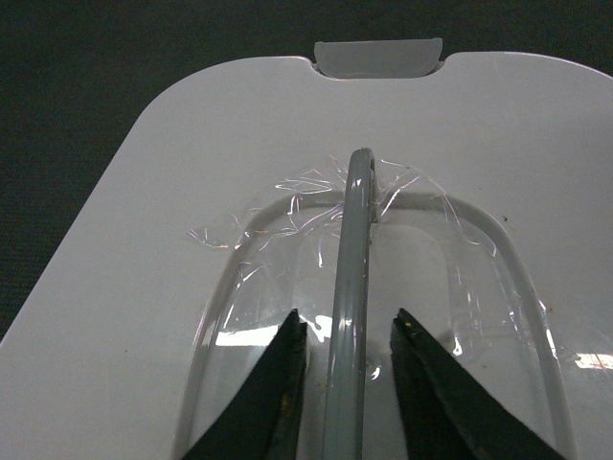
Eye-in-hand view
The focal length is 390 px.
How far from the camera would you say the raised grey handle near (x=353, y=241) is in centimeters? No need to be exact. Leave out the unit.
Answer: 9
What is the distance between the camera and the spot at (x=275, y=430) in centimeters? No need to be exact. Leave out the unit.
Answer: 6
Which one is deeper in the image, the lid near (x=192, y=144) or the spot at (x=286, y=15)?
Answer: spot at (x=286, y=15)
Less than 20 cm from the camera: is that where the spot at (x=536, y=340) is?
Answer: Yes.
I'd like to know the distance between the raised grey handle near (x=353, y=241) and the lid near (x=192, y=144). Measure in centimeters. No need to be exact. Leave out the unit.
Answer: 11
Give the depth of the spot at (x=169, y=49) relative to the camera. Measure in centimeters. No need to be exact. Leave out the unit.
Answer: 28
